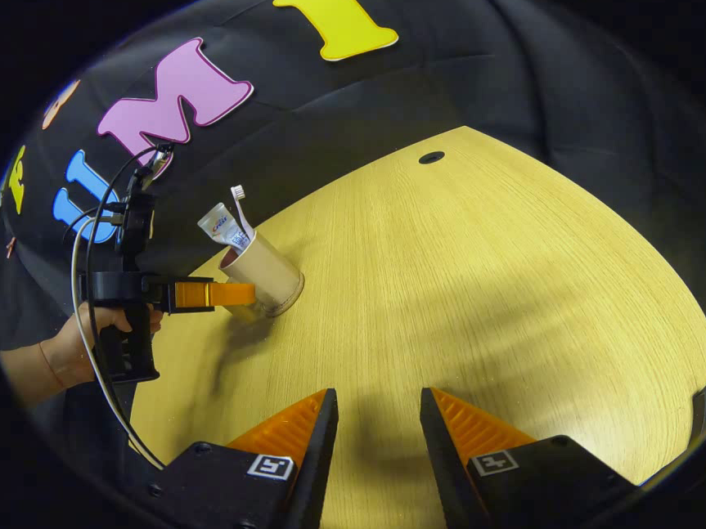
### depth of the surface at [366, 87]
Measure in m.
0.431m

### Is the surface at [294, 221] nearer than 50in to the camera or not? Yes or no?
yes

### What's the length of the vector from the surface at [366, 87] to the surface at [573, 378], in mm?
610mm

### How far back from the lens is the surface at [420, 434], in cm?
15.3cm

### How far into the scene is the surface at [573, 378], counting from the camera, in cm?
11.7cm

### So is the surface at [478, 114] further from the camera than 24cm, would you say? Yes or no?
yes

